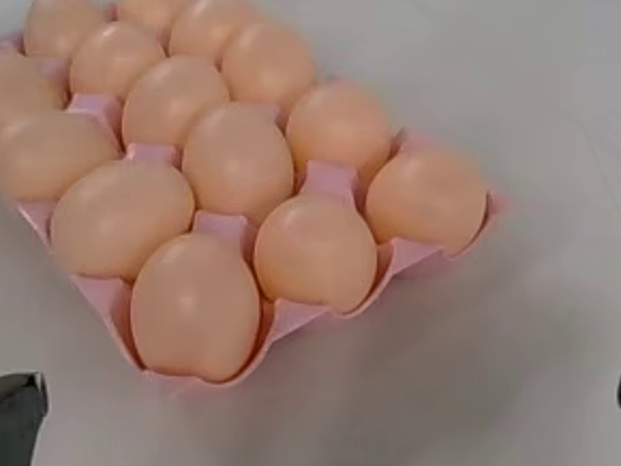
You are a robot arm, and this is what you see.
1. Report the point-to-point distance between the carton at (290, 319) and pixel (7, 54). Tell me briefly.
It's about 17.9 centimeters.
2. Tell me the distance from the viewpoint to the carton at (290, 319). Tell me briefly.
I'd say 25.7 centimeters.
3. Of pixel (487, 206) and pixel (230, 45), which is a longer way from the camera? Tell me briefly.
Pixel (230, 45), it's more distant.
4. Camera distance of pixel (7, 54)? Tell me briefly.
The depth is 35.0 centimeters.
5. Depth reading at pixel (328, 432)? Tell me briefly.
That's 26.0 centimeters.
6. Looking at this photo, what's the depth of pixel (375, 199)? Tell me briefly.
29.5 centimeters.
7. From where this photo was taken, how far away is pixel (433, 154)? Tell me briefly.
29.5 centimeters, roughly.
